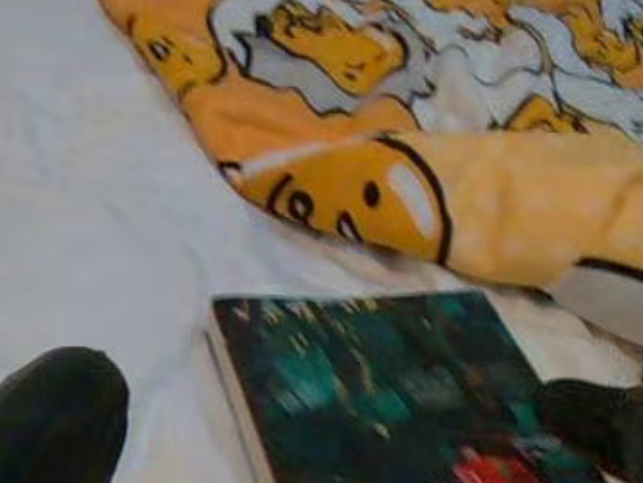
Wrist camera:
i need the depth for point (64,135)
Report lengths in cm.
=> 42.8cm
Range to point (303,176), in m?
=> 0.422m
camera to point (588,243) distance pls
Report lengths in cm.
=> 39.0cm
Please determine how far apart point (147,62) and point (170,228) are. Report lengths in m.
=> 0.179m
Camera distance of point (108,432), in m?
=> 0.093m
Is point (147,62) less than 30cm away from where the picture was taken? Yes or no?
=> no
